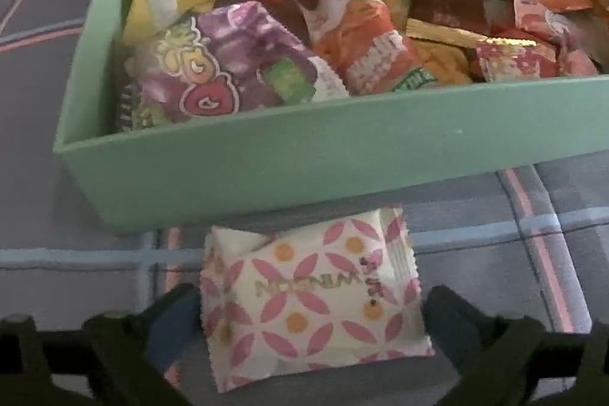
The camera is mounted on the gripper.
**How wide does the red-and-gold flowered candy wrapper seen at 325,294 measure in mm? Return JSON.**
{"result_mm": 43}

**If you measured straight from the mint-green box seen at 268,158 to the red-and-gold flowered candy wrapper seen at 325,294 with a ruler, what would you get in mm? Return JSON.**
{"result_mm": 55}

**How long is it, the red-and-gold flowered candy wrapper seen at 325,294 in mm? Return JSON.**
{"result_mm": 67}

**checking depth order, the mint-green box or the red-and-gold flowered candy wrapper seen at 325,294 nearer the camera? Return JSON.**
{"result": "red-and-gold flowered candy wrapper"}

